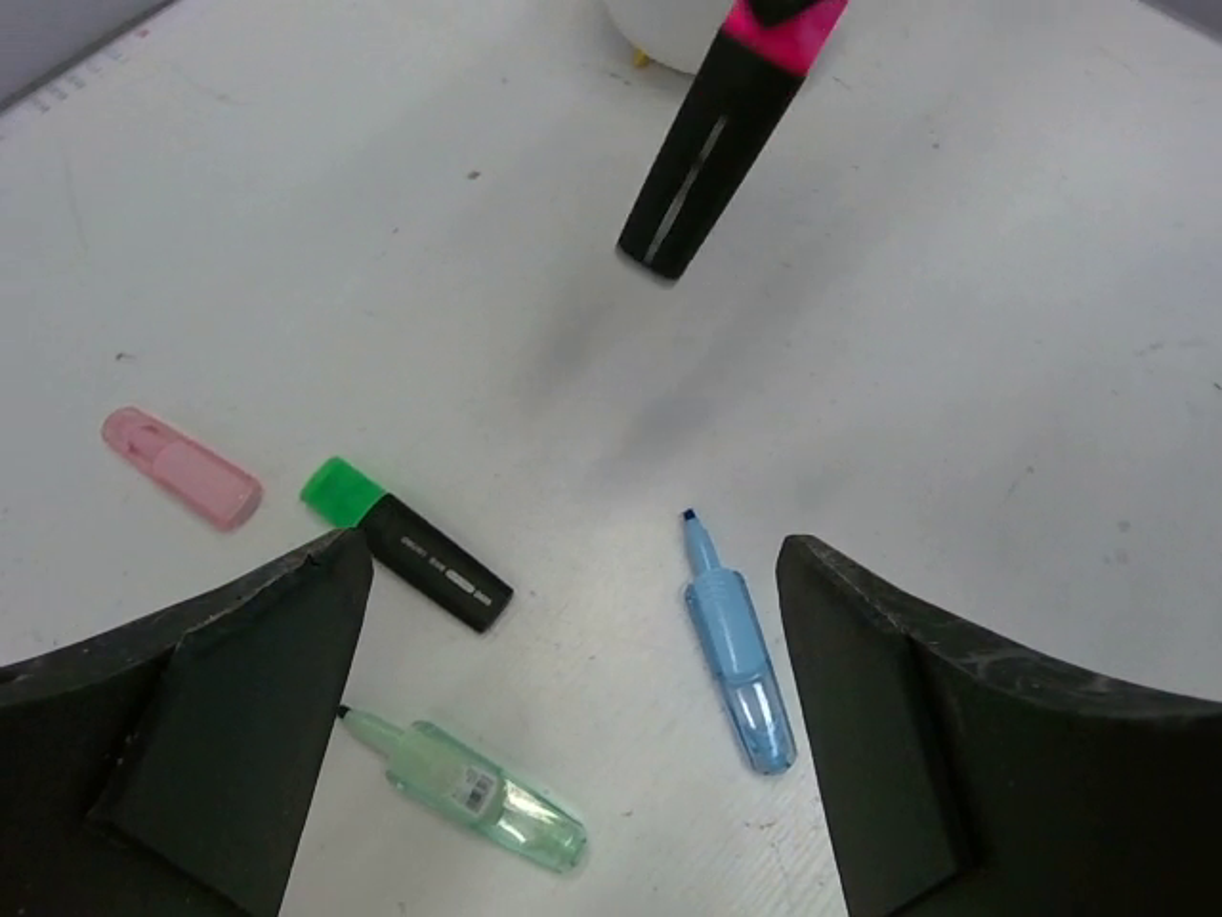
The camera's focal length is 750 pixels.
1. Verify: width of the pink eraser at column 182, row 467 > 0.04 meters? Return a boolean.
false
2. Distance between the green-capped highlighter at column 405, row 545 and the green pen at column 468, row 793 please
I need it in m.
0.105 meters
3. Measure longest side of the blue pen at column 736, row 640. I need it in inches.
4.6 inches
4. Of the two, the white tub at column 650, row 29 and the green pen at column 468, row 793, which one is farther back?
the white tub
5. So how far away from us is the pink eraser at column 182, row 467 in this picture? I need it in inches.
13.5 inches
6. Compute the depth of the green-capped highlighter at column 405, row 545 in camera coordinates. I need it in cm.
32.8 centimeters
